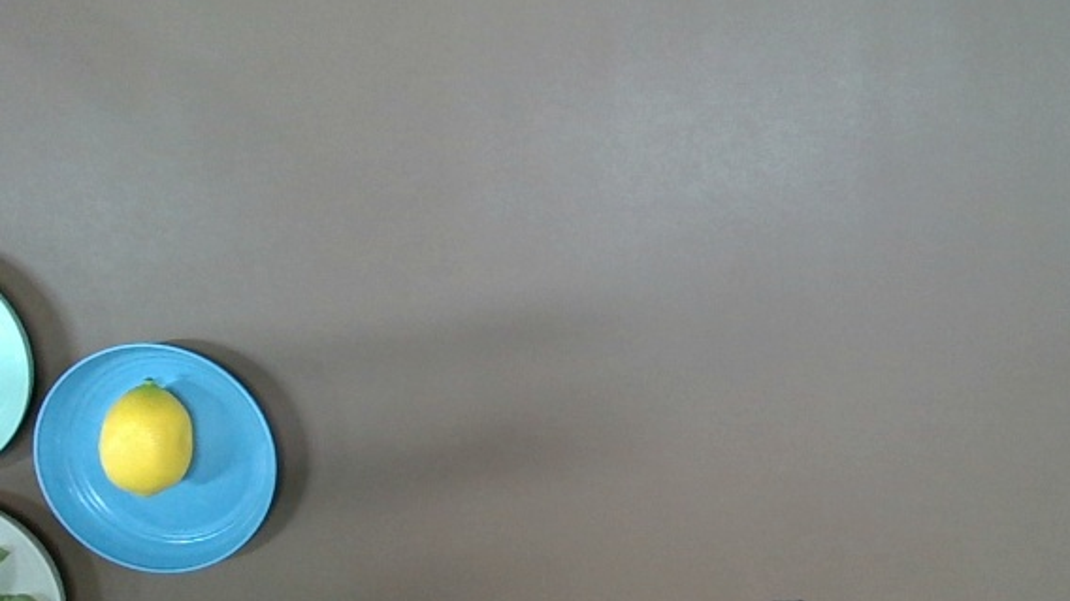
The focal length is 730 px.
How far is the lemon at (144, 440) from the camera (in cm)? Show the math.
Real size ~ 7.5 cm
Edges: (111, 406), (181, 477)
Apparent size = sqrt((181 - 111)**2 + (477 - 406)**2) = 100 px
Depth = focal length * real size / apparent size = 730 * 7.5 / 100 = 54.8 cm
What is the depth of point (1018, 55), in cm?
57.2
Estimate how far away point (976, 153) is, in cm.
58.4
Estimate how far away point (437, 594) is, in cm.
64.1
